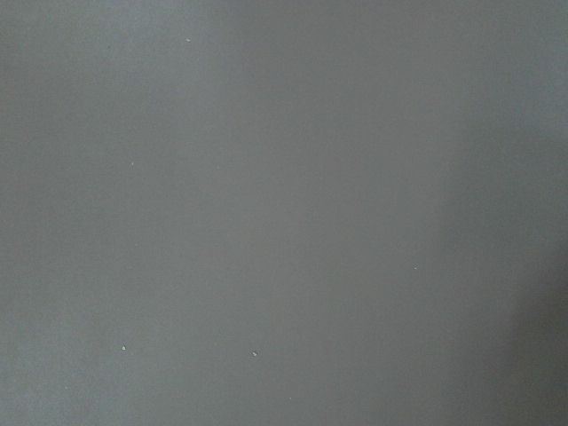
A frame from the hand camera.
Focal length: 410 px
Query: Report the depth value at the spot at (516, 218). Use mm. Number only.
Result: 338
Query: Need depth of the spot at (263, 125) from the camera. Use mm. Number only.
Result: 347
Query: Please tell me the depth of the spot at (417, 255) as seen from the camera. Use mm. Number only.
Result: 337
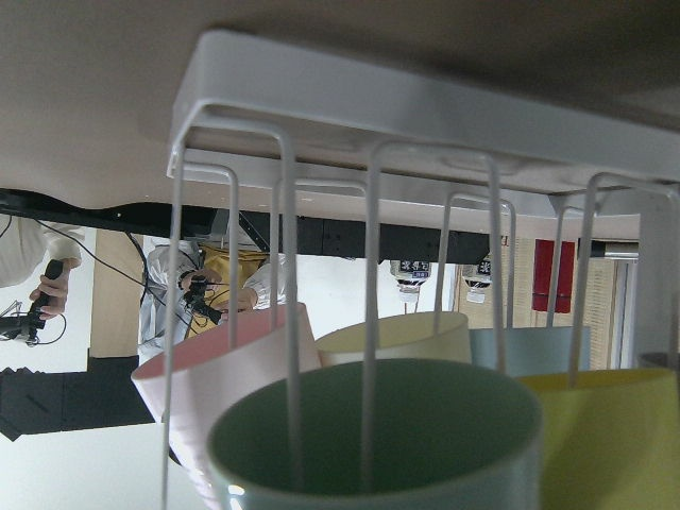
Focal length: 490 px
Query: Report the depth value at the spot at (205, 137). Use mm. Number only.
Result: 197
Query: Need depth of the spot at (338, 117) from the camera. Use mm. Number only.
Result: 105
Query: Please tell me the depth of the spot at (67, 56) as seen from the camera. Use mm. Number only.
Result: 117
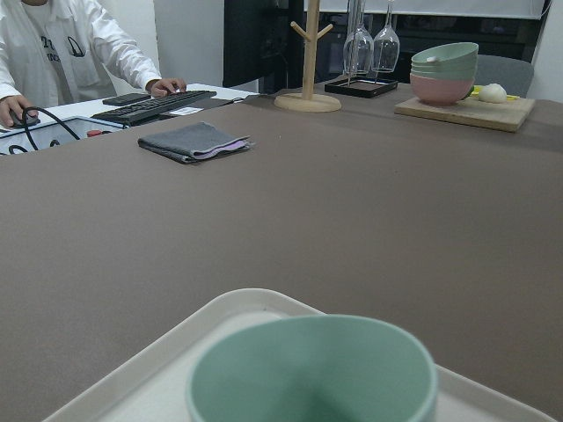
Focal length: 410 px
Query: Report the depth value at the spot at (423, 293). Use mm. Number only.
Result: 309
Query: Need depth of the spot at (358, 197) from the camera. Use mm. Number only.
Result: 466
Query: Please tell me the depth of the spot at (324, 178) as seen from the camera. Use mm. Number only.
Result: 519
